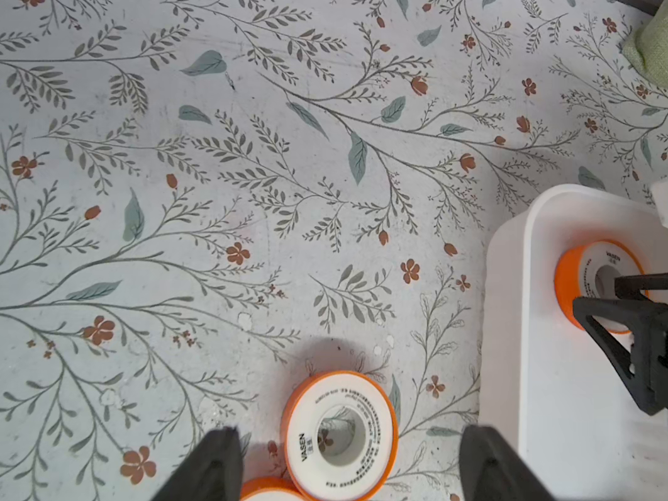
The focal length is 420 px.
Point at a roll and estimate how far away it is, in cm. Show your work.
Location: (338, 417)
Endpoints: (283, 439), (397, 439)
Size in the image = 397 − 283 = 114 px
Actual size ≈ 7.2 cm
Distance from the camera = focal length × actual size ÷ size in the image = 420 × 7.2 ÷ 114 = 26.5 cm
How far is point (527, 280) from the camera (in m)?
0.27
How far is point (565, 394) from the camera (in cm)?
32.4
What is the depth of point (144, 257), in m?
0.27
